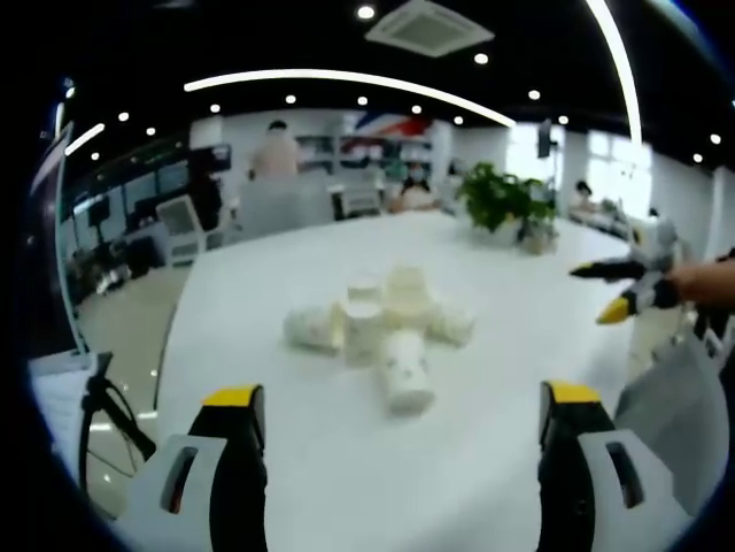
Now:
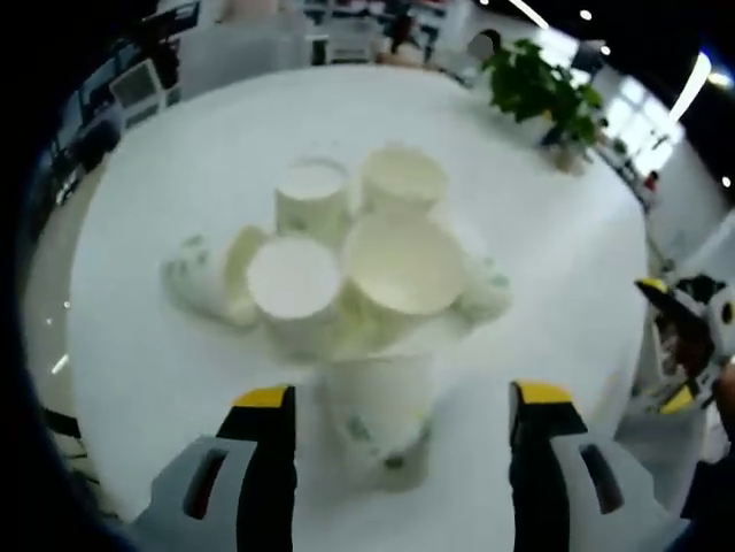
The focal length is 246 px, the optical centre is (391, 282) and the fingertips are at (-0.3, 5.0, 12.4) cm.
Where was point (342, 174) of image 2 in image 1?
[377, 279]
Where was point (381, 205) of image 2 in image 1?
[397, 290]
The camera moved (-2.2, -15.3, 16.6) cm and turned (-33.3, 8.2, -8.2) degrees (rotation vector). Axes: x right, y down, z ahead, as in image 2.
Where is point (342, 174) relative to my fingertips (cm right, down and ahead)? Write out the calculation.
Same point in image 1: (377, 279)
Lens distortion: too large to triangulate
Depth by eye: about 16.3 cm
Right of the camera: about -3.6 cm
Down from the camera: about -7.8 cm
Offset = (right, down, depth) - fingertips = (-3.6, -7.8, 16.3) - (-0.3, 5.0, 12.4) = (-3.3, -12.8, 3.9) cm
Would closing now pinch that exact spot? no
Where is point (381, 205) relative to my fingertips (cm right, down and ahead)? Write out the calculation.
Same point in image 1: (397, 290)
Lens distortion: small
With the camera's turn undone = (397, 290) rotated by (33.3, -8.2, 8.2) degrees = (369, 129)
Parallax in y = 129 - 205 = -76 px
Pixels from centre = 129 - 282 = -153 px
Depth = (focal length * move down - pixels from centre * move ahead) / parallax = (246 * (-15.3) - (-153) * 16.6) / (-76) = (-3763.8 - (-2539.8)) / (-76) = -1224 / (-76) = 16.1 cm
Right of the camera: about -0.7 cm
Down from the camera: about -5.2 cm
Offset = (right, down, depth) - fingertips = (-0.7, -5.2, 16.1) - (-0.3, 5.0, 12.4) = (-0.4, -10.2, 3.7) cm
Would closing now pinch that exact spot? no
